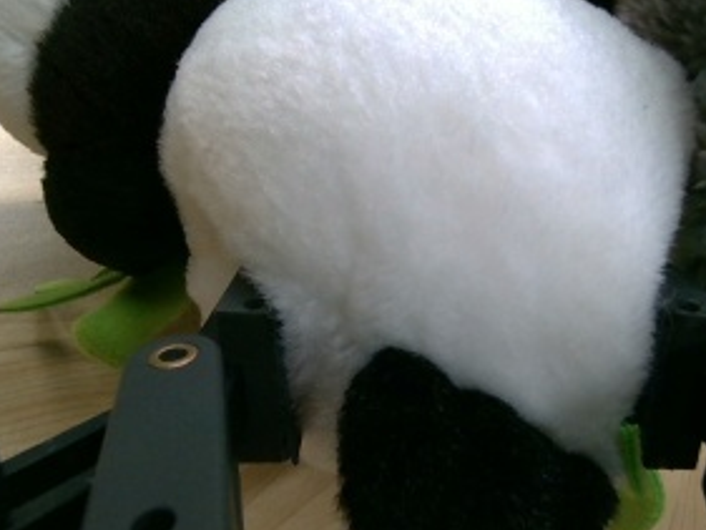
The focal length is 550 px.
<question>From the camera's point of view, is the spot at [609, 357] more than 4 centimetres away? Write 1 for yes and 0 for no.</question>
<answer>1</answer>
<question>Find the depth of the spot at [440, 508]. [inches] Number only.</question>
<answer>2.7</answer>
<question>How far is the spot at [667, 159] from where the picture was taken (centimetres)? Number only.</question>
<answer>9.1</answer>
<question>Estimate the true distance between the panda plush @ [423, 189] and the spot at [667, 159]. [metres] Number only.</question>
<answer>0.049</answer>
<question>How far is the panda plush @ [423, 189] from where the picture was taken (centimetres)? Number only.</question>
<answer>7.3</answer>
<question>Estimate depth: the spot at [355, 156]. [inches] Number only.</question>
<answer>2.9</answer>
